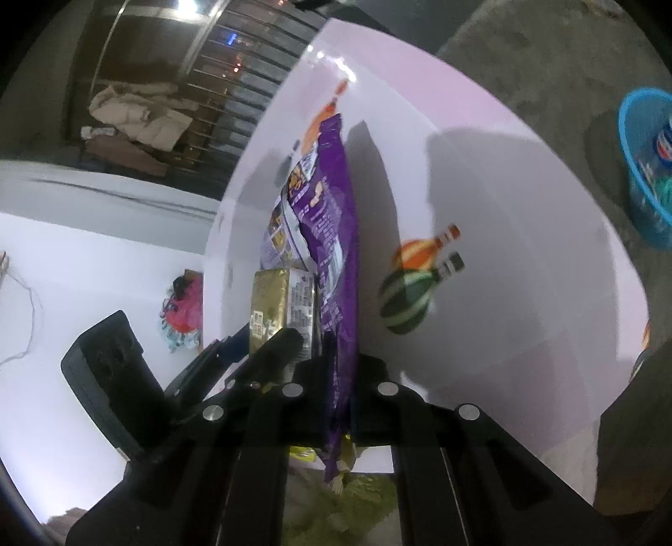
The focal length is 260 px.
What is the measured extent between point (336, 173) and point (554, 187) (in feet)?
0.330

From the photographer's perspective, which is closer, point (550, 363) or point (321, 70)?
point (550, 363)

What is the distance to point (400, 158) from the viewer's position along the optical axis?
0.467ft

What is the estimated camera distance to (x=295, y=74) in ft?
1.167

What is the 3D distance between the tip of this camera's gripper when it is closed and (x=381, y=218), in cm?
7.8

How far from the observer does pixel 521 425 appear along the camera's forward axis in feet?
0.231

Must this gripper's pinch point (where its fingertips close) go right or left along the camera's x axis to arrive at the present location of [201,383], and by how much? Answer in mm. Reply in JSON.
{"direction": "left", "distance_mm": 112}

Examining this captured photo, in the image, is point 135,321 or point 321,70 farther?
point 135,321

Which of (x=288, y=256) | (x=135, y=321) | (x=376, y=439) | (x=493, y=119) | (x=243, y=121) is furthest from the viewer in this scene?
(x=243, y=121)

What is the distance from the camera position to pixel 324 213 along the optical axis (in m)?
0.128

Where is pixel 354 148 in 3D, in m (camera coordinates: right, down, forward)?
(0.009, -0.100, 0.181)

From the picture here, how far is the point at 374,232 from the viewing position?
0.499 ft

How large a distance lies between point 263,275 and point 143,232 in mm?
1447

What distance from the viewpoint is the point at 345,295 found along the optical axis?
0.109 m

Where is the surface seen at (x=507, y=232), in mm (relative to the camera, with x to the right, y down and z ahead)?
(68, -19, 90)

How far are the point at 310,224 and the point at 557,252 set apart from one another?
0.126 meters

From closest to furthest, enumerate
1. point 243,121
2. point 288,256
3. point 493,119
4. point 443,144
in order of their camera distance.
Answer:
1. point 493,119
2. point 443,144
3. point 288,256
4. point 243,121

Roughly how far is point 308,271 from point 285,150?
220mm

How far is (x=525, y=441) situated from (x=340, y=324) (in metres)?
0.094

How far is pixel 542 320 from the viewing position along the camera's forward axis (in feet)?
0.245

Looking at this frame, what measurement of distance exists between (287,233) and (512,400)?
0.524 ft

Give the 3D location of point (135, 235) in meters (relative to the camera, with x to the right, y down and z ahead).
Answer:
(-1.138, -0.239, 1.081)

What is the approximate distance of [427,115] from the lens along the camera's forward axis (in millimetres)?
129

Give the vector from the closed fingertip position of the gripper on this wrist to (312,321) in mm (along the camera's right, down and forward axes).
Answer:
(-19, -11, 24)

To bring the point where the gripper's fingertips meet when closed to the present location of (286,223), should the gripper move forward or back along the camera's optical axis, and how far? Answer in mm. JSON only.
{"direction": "forward", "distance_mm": 41}

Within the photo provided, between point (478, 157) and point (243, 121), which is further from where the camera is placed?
point (243, 121)

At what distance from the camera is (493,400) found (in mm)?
83
